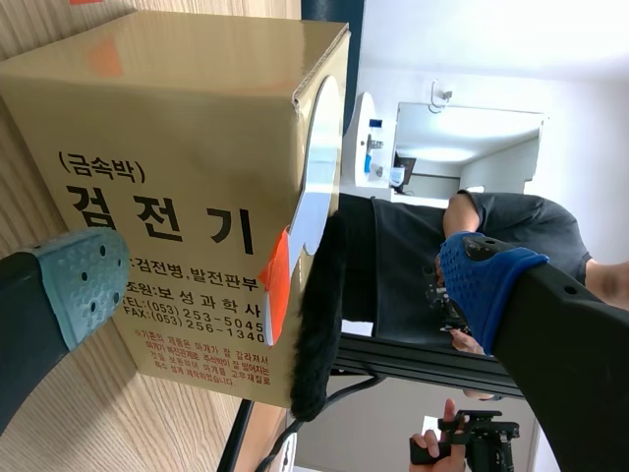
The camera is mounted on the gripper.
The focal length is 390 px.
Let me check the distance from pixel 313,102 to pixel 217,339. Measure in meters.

Approximately 0.121 meters.

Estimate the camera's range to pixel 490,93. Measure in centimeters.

Roughly 257.5 centimeters.

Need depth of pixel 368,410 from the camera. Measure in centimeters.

Maybe 264.3 centimeters.

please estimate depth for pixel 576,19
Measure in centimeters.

Somewhere near 179.6 centimeters.

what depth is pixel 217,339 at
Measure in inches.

Maybe 7.3 inches.

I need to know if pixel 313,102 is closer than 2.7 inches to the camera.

No.

